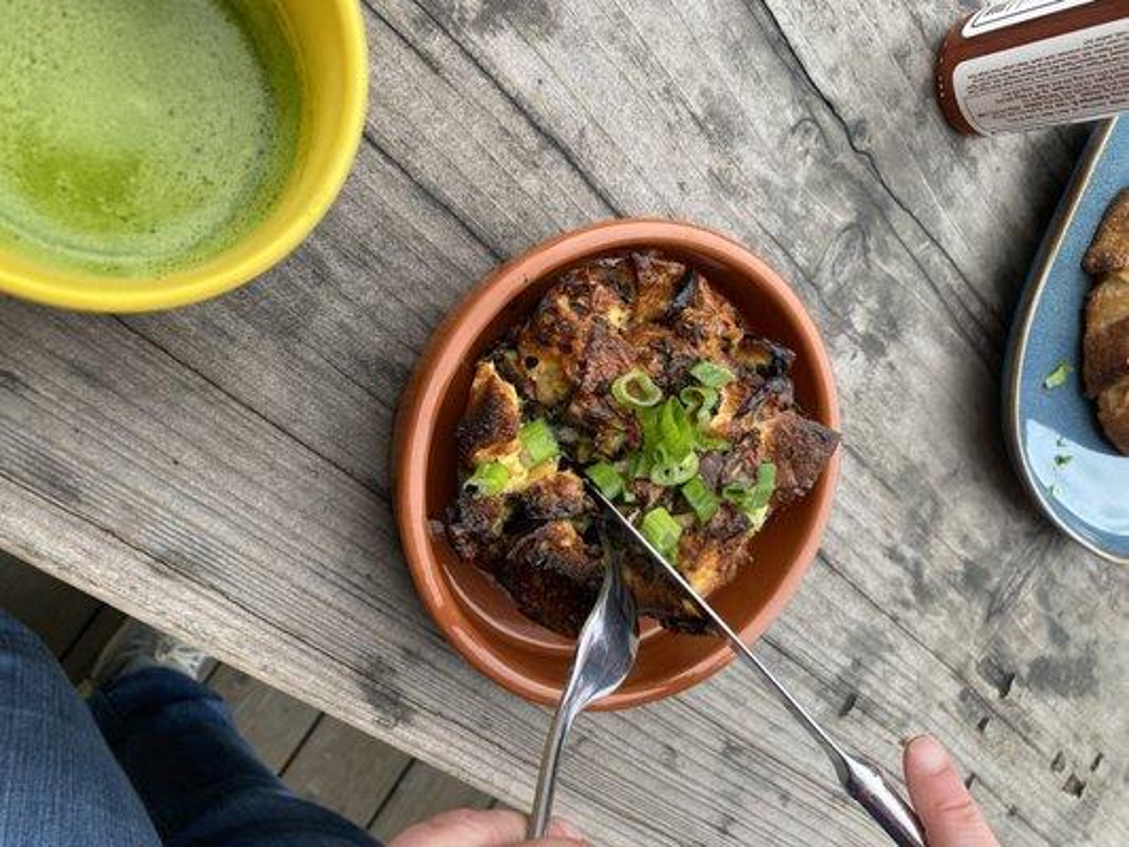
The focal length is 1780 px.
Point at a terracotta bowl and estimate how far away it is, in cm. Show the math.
Position in the image: (433, 466)
Endpoints: (492, 674), (712, 233)
Size in pixels = √((712 − 492)² + (674 − 233)²) = 493 px
Real size ≈ 15.7 cm
Depth = focal length × real size ÷ size in pixels = 1780 × 15.7 ÷ 493 = 56.7 cm
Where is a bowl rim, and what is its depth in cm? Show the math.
Position in the image: (469, 333)
Endpoints: (477, 668), (672, 223)
Size in pixels = √((672 − 477)² + (668 − 223)²) = 486 px
Real size ≈ 14.9 cm
Depth = focal length × real size ÷ size in pixels = 1780 × 14.9 ÷ 486 = 54.6 cm
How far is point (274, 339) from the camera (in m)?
0.56
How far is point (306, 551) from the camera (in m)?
0.57
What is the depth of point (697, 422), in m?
0.56
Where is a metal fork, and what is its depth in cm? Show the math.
Position in the image: (589, 674)
Endpoints: (528, 837), (621, 551)
Size in pixels = √((621 − 528)² + (837 − 551)²) = 301 px
Real size ≈ 9.6 cm
Depth = focal length × real size ÷ size in pixels = 1780 × 9.6 ÷ 301 = 56.8 cm
